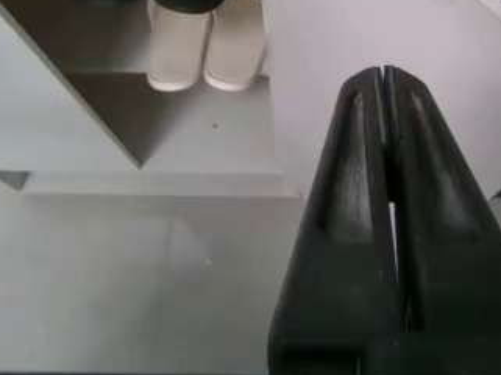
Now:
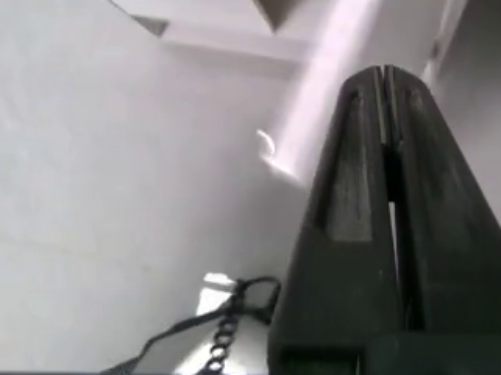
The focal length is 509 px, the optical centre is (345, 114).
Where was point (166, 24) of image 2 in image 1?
[27, 175]
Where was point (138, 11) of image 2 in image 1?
out of view
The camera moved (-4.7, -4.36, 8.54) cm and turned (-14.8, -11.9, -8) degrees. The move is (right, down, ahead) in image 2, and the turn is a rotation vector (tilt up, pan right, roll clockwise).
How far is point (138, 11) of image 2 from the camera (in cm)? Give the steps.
Match in image 1: out of view, so can't triangulate
Depth by eye ≈ 90.0 cm
